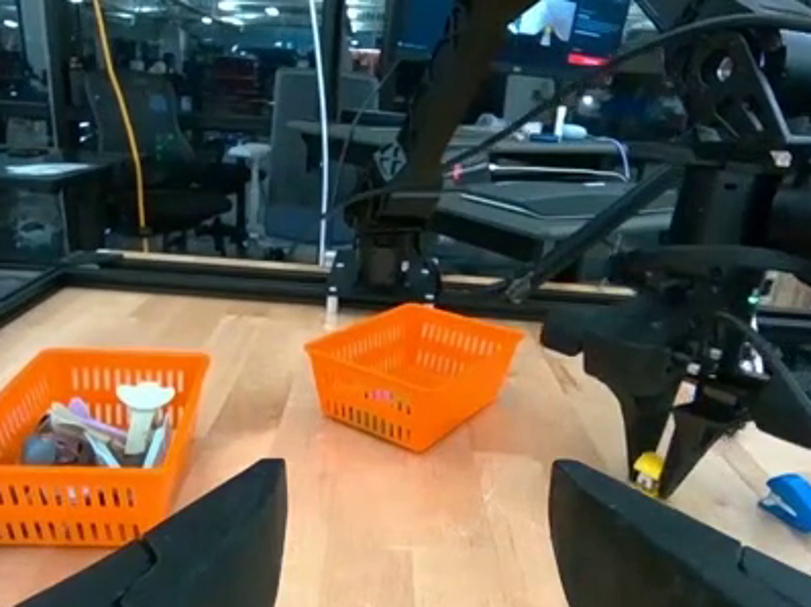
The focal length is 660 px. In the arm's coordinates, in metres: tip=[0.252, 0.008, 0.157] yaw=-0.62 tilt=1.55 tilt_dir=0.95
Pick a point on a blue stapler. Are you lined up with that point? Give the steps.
Blue stapler: pixel (793, 502)
Going straight down, the gripper lands: below the image
Offset right in the image ≈ 0.282 m
Offset up in the image ≈ 0.265 m
Image right, in the arm's axes = (cos(yaw), sin(yaw)) = (cos(-0.62), sin(-0.62)) = (0.814, -0.581)
Image up, in the arm's axes = (-sin(yaw), cos(yaw)) = (0.581, 0.814)
Move = offset right * image right + offset up * image up = 0.282 * (0.814, -0.581) + 0.265 * (0.581, 0.814) = (0.384, 0.052) m
Target = tip + move = (0.252, 0.008) + (0.384, 0.052) = (0.636, 0.060) m
Distance to move = sqrt(0.384^2 + 0.052^2) = 0.388 m
Lined up (within 0.02 m)? 0.388 >= 0.02, so no
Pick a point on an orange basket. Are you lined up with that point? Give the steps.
Orange basket: pixel (37, 506)
Going straight down, the gripper lands: below the image
Offset right in the image ≈ -0.160 m
Offset up in the image ≈ 0.188 m
Image right, in the arm's axes = (cos(yaw), sin(yaw)) = (cos(-0.62), sin(-0.62)) = (0.814, -0.581)
Image up, in the arm's axes = (-sin(yaw), cos(yaw)) = (0.581, 0.814)
Move = offset right * image right + offset up * image up = -0.160 * (0.814, -0.581) + 0.188 * (0.581, 0.814) = (-0.021, 0.246) m
Target = tip + move = (0.252, 0.008) + (-0.021, 0.246) = (0.231, 0.254) m
Distance to move = sqrt((-0.021)^2 + 0.246^2) = 0.247 m
Lined up (within 0.02 m)? 0.247 >= 0.02, so no
